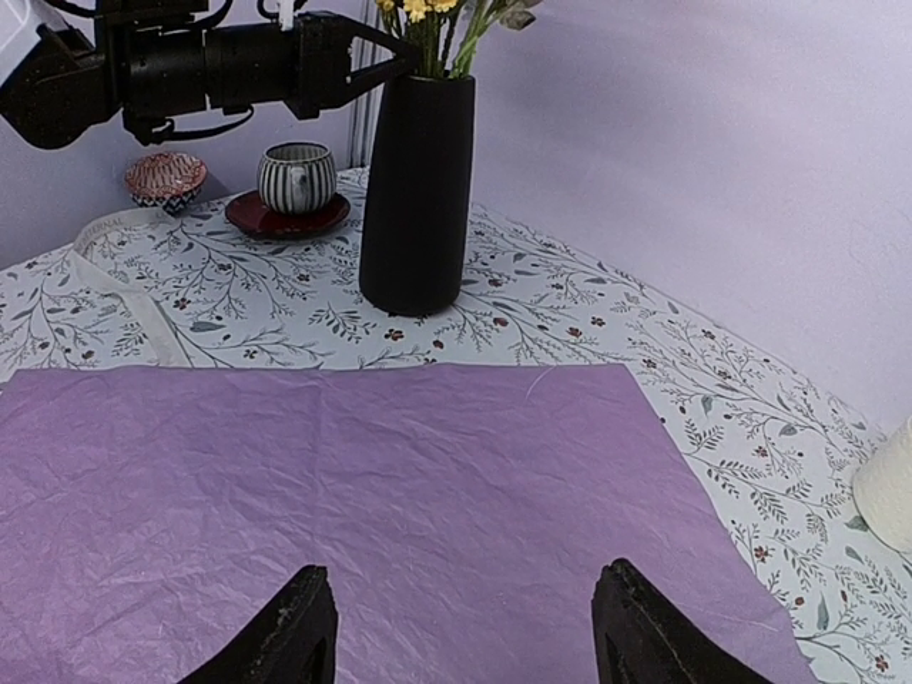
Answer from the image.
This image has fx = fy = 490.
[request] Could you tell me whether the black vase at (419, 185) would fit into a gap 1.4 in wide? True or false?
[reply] False.
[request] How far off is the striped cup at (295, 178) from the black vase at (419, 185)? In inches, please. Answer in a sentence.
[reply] A string stretched from the black vase at (419, 185) to the striped cup at (295, 178) would measure 8.3 in.
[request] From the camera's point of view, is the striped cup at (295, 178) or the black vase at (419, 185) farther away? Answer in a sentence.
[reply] Looking at the black vase at (419, 185) and the striped cup at (295, 178), the one further back is the striped cup.
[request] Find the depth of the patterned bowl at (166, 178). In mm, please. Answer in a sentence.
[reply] Looking through the camera, the patterned bowl at (166, 178) is about 547 mm away.
